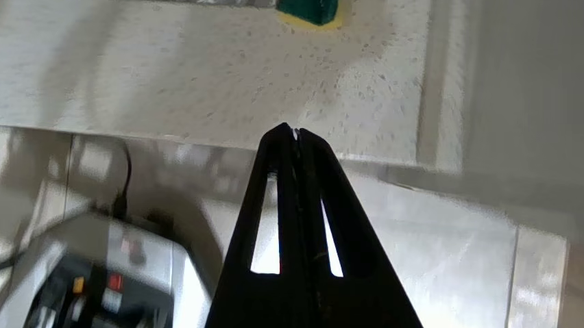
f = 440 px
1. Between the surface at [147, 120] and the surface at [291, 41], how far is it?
Approximately 12.0 cm.
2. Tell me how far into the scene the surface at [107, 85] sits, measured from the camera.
Approximately 31.9 cm.
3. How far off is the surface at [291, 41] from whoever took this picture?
Approximately 31.8 cm.
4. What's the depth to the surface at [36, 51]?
Approximately 31.8 cm.
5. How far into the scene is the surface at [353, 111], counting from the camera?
Approximately 31.9 cm.
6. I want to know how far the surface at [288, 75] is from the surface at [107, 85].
Approximately 13.4 cm.
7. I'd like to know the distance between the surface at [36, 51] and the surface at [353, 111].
Approximately 24.1 cm.
